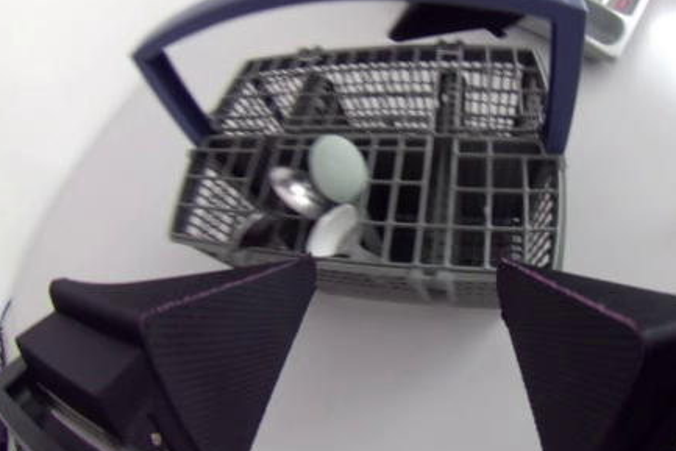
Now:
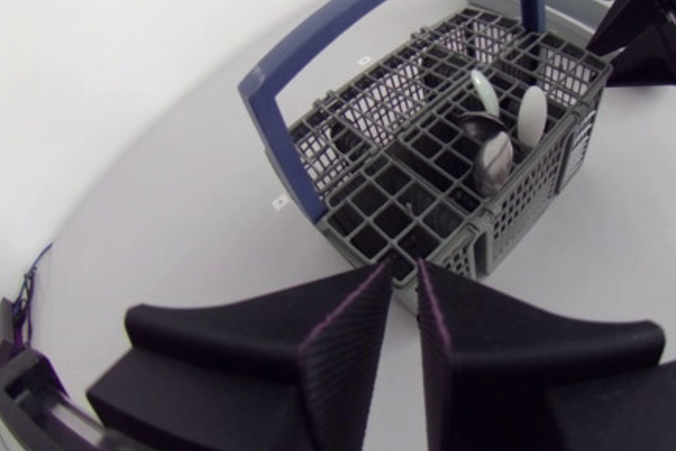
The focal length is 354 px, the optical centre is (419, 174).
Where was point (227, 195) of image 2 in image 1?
[162, 231]
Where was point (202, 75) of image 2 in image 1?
[125, 94]
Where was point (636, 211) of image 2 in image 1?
[596, 205]
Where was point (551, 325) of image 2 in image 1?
on the gripper
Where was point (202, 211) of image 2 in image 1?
[141, 251]
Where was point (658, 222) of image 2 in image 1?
[620, 215]
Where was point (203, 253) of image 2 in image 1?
hidden
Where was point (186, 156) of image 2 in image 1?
[118, 189]
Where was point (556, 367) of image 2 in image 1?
on the gripper
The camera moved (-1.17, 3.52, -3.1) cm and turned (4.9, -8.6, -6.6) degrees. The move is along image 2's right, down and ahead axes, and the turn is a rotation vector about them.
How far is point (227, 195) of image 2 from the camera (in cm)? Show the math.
Same point in image 1: (162, 231)
Lens distortion: too large to triangulate
Depth by eye ≈ 37.9 cm
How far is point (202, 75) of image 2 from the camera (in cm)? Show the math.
Same point in image 1: (125, 94)
Lens distortion: too large to triangulate
Depth by eye ≈ 55.9 cm
